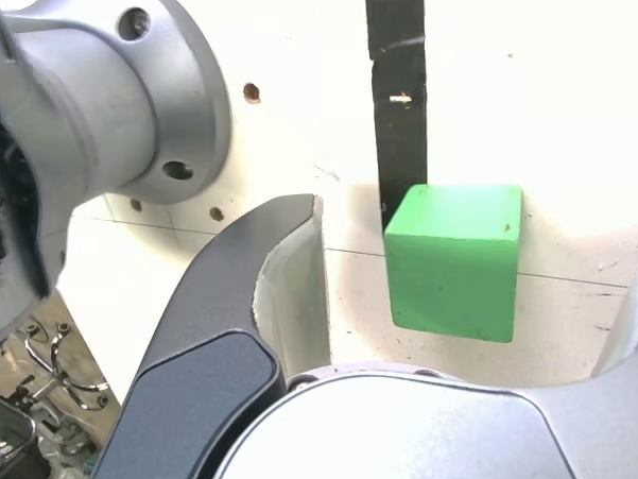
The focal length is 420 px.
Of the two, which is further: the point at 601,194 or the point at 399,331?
the point at 399,331

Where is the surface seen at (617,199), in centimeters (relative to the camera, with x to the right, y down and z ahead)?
(9.9, -1.3, 13.6)

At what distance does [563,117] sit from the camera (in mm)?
131

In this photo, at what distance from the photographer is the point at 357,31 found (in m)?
0.142

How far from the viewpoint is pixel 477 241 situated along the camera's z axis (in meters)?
0.121

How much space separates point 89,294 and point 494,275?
301 mm

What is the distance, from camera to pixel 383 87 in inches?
5.85

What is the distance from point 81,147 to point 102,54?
4.0 cm

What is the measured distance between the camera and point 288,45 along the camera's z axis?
0.155 metres

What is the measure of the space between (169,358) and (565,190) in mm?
136

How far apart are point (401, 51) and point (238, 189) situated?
99 millimetres

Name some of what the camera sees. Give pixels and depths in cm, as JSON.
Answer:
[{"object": "green cube", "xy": [454, 260], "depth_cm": 12.6}, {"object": "narrow black strip", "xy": [398, 88], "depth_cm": 14.7}]

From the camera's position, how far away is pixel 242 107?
0.177 m

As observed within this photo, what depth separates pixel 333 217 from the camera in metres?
0.186

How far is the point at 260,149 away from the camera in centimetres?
18.4

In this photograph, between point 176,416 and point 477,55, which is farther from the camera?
point 477,55

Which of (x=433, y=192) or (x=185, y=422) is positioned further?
(x=433, y=192)

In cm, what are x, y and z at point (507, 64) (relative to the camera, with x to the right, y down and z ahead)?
(5.9, -5.5, 12.9)
